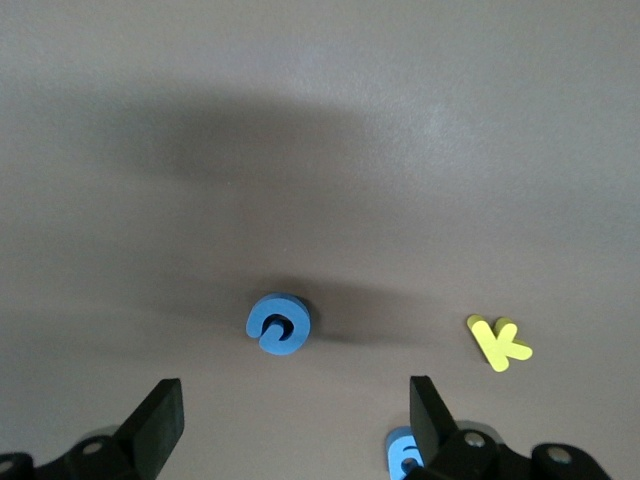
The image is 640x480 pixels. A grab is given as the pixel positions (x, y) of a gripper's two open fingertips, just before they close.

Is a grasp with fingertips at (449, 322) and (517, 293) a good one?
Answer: No

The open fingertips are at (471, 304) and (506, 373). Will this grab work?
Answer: Yes

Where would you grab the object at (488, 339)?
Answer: [[460, 356], [531, 315]]

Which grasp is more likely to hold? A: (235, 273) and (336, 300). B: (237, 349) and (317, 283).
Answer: B

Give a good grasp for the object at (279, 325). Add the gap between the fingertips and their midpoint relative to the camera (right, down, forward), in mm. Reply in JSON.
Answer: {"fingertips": [[228, 310], [329, 331]], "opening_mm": 53, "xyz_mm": [-22, 41, 202]}

